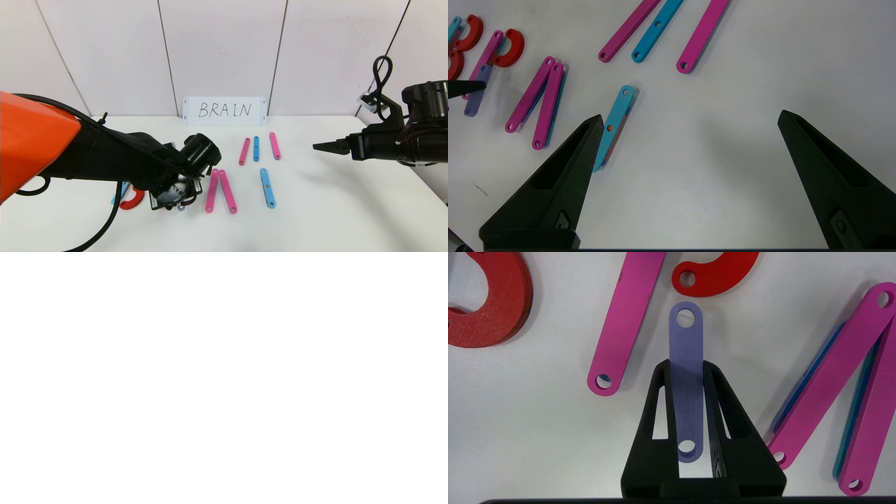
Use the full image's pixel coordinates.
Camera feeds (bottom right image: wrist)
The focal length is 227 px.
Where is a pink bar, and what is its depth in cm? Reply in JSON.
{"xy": [626, 321], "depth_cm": 12.8}
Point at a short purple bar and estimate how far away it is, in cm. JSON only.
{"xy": [685, 339], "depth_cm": 12.0}
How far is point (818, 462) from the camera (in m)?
0.17
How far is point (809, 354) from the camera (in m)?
0.15
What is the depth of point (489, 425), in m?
0.15
